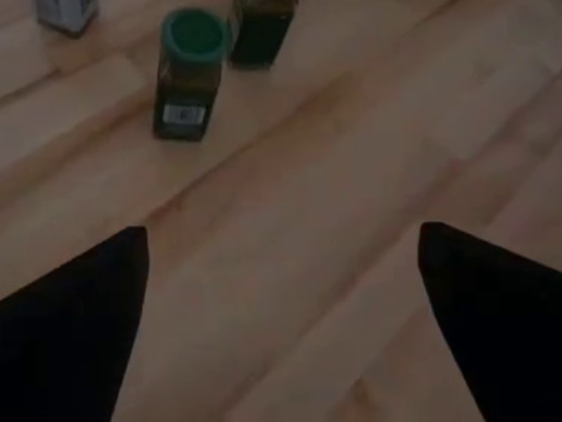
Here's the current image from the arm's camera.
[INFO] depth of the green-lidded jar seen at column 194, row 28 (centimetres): 31.1
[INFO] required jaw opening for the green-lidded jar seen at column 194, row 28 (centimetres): 4.2
